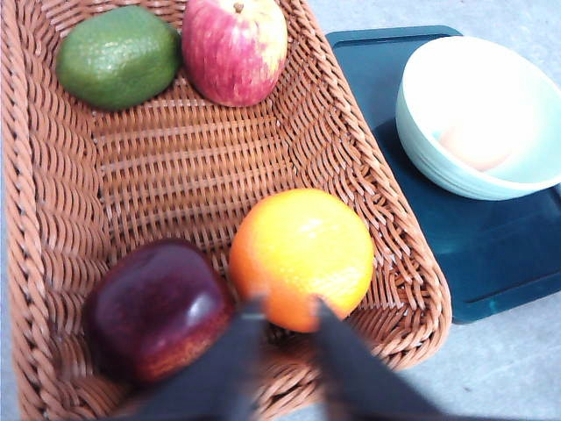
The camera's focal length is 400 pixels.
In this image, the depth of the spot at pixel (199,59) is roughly 253 mm.
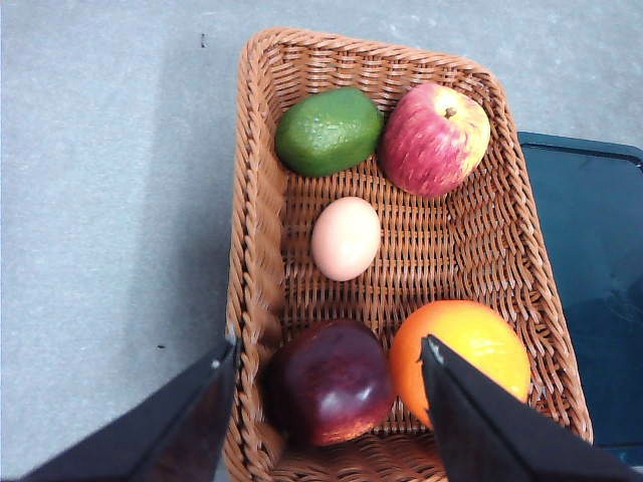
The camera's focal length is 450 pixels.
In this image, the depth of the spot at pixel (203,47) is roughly 382 mm.
